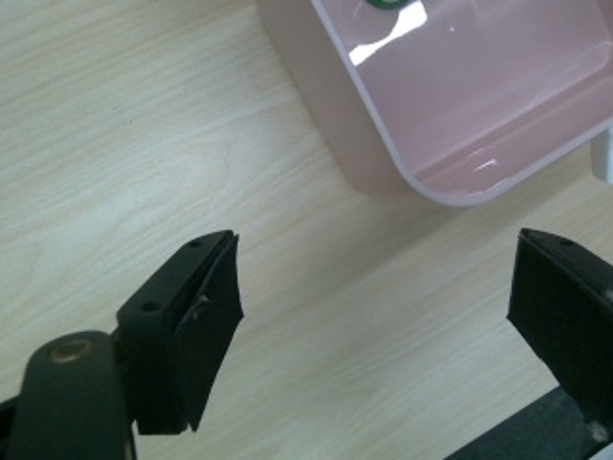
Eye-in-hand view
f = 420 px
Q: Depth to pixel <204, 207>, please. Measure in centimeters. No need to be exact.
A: 26 centimeters.
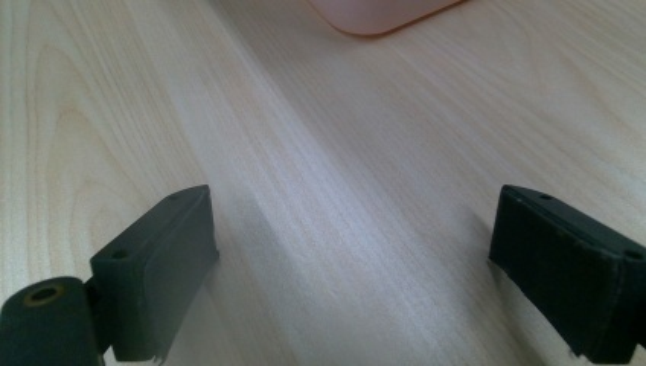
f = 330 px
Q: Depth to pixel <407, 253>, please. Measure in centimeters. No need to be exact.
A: 12 centimeters.
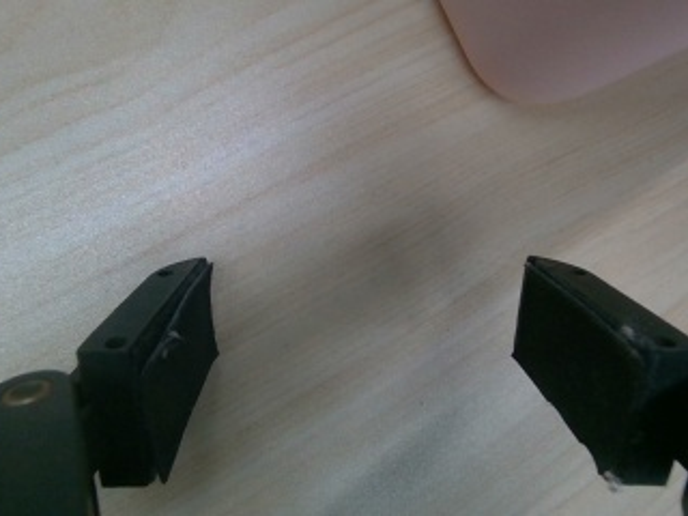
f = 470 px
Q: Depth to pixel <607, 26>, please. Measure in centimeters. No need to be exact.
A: 10 centimeters.
